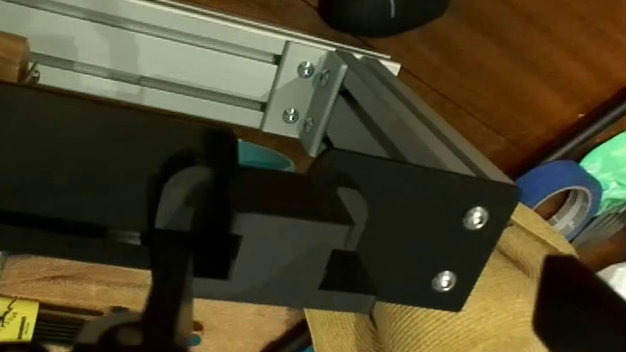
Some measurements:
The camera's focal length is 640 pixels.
Please give distance of pixel (x=467, y=87) from pixel (x=325, y=203). Report lengths in centimeters.

37.8 cm

Estimate how far from the lens pixel (x=325, y=203) is. Report lengths in centimeters.

28.2 cm

What's the depth to pixel (x=467, y=87), in centimeters?

62.1 cm

Compute the depth of pixel (x=581, y=237) in camera coordinates. Report lengths in centimeters.

72.9 cm

